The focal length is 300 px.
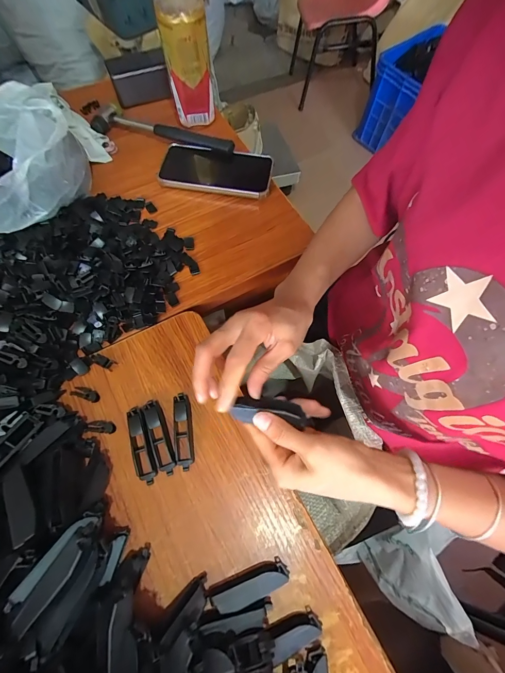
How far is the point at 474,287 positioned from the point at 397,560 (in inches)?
21.64

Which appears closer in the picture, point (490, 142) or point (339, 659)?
point (490, 142)

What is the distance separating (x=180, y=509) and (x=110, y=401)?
0.14 meters

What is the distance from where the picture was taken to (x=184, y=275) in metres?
0.40

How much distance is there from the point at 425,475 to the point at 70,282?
414 mm

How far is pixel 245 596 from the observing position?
26.5 cm

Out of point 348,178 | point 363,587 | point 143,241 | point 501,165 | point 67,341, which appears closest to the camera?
point 501,165

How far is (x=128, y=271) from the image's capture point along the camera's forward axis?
38.2 cm

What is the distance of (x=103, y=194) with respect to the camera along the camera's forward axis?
0.45m

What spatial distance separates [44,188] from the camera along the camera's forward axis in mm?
347

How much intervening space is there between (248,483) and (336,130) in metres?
1.67

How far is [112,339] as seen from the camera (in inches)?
14.34

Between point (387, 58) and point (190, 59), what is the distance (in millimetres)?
1054

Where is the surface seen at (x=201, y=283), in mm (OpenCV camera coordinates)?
(-68, -71, 400)

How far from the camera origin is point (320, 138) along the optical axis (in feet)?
4.76

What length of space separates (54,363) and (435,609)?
0.66m

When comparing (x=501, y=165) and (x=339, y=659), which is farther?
(x=339, y=659)

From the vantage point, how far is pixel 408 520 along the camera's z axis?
24.3 cm

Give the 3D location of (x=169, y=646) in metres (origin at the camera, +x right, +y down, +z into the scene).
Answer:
(-0.065, 0.244, 0.237)

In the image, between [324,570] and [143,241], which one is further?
[143,241]

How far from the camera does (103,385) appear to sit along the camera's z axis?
34.2 cm

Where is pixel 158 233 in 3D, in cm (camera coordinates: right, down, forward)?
(-13.4, -14.6, 42.9)

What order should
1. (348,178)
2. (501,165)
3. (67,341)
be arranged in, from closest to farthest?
(501,165), (67,341), (348,178)
